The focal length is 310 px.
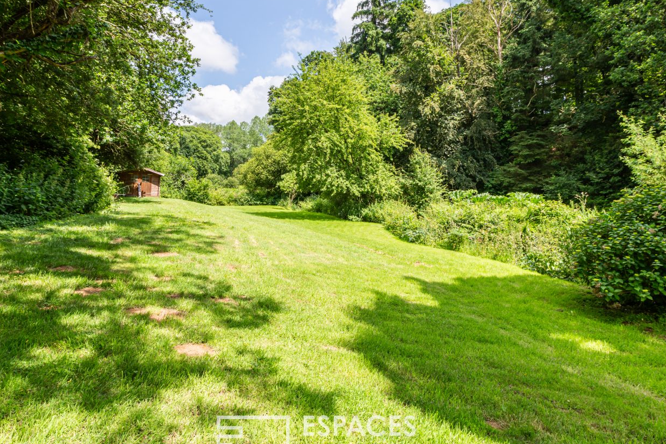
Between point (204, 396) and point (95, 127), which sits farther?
point (95, 127)

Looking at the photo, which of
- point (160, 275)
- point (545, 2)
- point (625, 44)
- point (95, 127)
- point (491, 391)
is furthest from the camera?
point (545, 2)

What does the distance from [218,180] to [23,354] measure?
154 feet

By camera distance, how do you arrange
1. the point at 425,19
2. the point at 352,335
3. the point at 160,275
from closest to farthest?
1. the point at 352,335
2. the point at 160,275
3. the point at 425,19

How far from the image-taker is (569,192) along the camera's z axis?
1760cm

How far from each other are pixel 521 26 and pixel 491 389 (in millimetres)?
27701

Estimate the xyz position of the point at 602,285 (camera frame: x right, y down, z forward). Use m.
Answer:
(4.41, 0.99, 5.31)

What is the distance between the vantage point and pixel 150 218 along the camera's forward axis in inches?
366

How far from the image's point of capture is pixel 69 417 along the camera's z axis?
1.91 meters

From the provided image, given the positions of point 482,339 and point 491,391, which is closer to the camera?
point 491,391

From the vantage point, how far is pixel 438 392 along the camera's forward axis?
9.28ft

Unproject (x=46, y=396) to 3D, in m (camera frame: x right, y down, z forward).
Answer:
(-1.77, 1.05, 2.05)

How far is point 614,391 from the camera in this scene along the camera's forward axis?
3265 millimetres

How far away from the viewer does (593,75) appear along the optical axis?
17497 millimetres

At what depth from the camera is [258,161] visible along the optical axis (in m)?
35.0

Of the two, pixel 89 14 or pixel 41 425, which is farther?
pixel 89 14

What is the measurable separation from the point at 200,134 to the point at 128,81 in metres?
48.7

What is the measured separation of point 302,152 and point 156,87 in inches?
428

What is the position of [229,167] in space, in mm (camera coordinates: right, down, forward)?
(-19844, -10910, 58899)

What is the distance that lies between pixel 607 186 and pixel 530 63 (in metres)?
9.97

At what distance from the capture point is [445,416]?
8.29ft

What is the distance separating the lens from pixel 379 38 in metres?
32.5

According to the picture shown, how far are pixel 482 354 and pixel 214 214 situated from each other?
11939 mm
